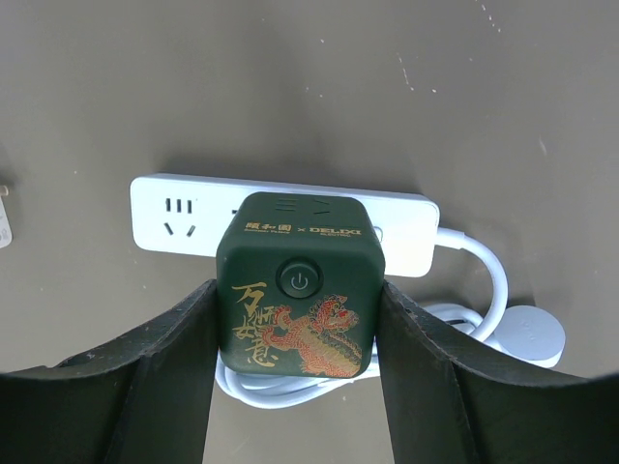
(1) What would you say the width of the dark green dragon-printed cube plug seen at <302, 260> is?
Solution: about 5.3 cm
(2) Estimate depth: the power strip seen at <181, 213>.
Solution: about 21.7 cm
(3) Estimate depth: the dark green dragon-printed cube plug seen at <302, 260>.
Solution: about 11.9 cm
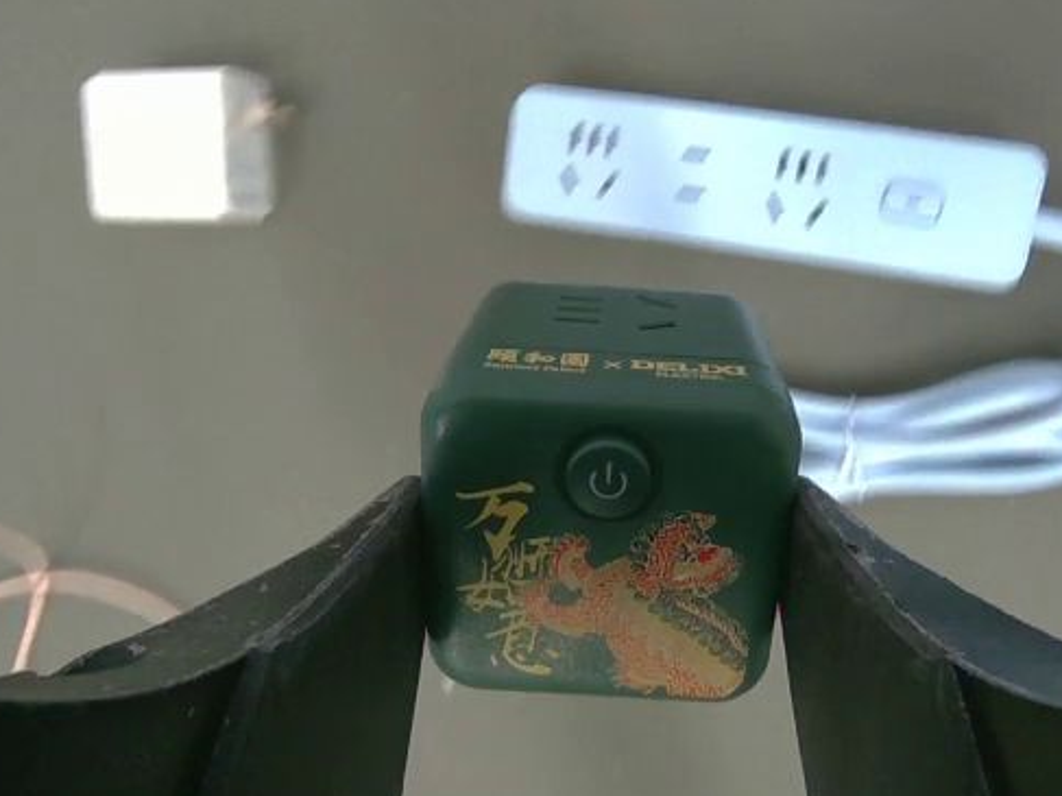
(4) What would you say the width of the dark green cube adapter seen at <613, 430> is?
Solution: about 5.3 cm
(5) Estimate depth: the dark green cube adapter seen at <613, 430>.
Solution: about 11.9 cm
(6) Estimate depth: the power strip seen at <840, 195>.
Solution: about 27.7 cm
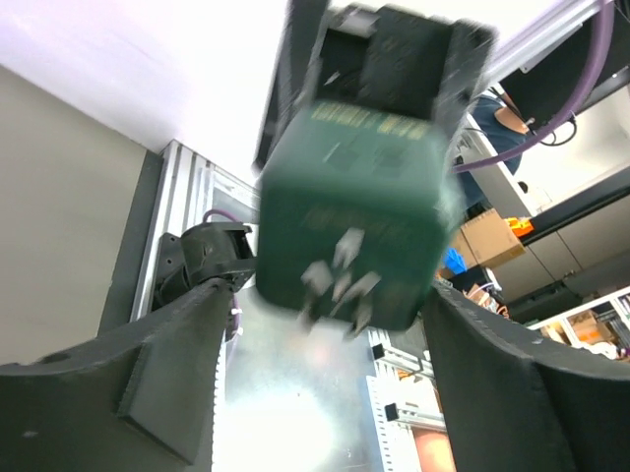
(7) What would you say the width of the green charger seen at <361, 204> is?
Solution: about 5.4 cm
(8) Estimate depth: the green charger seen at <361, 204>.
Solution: about 10.4 cm
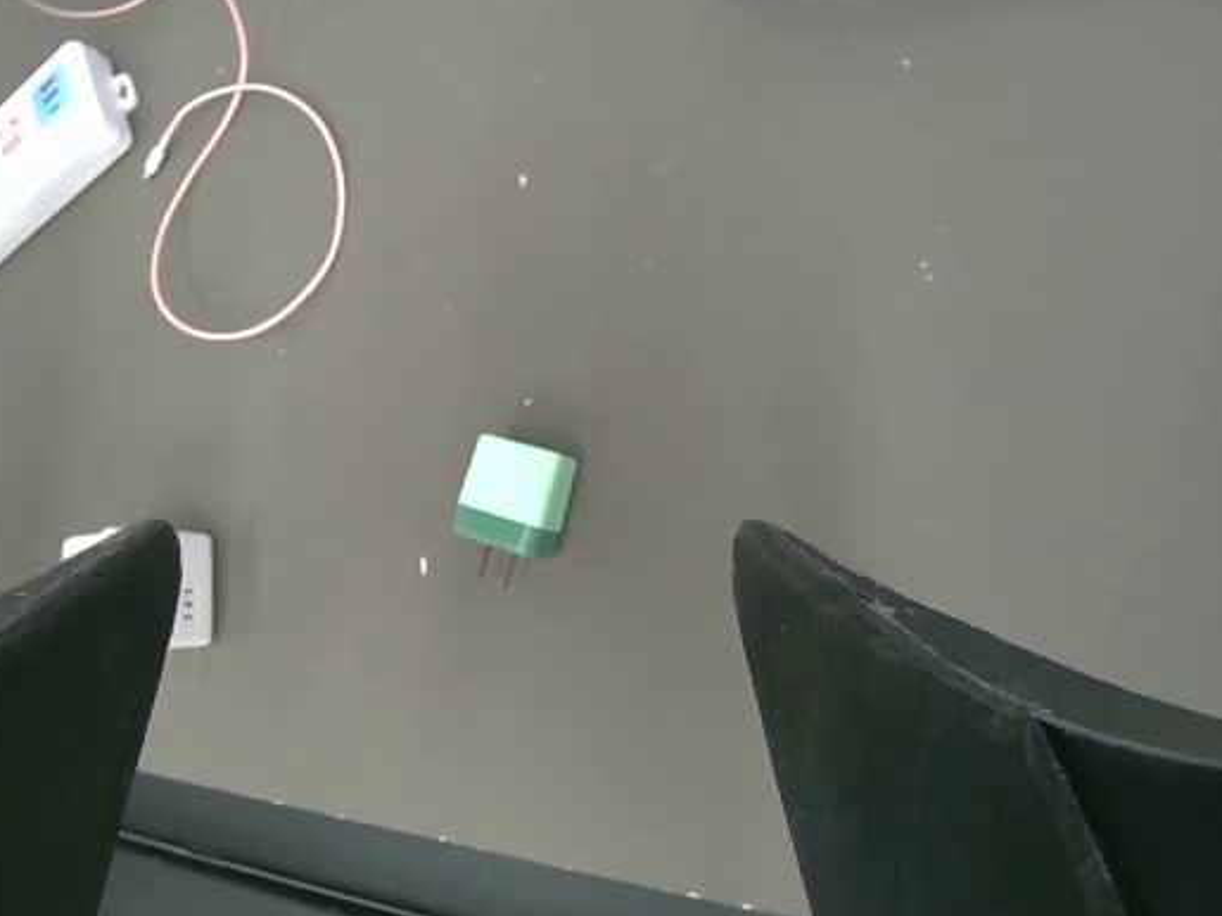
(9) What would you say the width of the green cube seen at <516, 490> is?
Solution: about 4.5 cm
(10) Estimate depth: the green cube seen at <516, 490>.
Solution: about 38.7 cm
